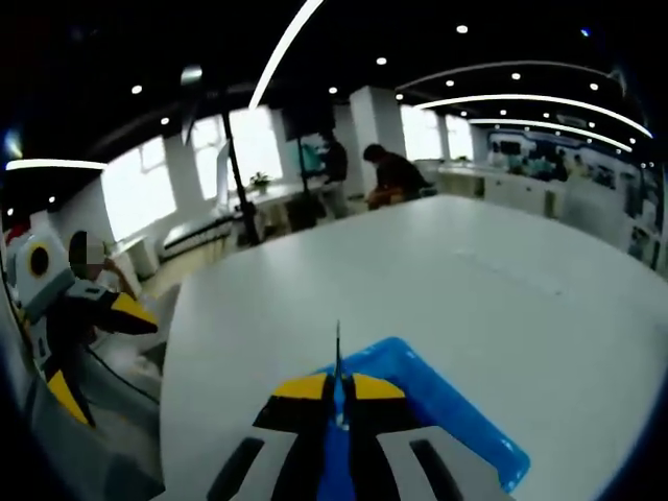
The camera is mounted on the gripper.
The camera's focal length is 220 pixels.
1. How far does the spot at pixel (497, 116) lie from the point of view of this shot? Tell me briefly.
That's 3.83m.
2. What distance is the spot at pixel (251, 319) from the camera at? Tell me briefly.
0.33m or so.
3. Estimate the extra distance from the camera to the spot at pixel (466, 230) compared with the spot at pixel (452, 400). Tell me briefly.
It's 0.42m deeper.
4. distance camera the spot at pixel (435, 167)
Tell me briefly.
About 2.19m.
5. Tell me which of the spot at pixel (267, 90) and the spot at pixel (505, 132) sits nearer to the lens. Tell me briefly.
The spot at pixel (267, 90), I think.
